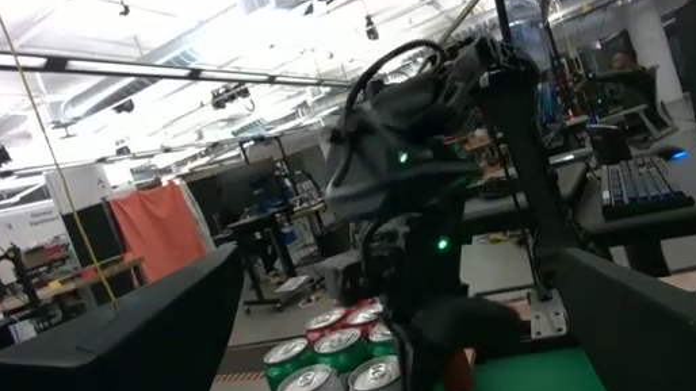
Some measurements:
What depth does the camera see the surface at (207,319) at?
It's roughly 0.088m from the lens.
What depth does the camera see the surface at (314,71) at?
It's roughly 5.279m from the lens.
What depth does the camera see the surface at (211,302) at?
It's roughly 0.089m from the lens.
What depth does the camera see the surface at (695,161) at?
It's roughly 1.059m from the lens.
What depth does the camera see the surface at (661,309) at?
It's roughly 0.073m from the lens.
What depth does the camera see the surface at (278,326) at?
It's roughly 3.801m from the lens.
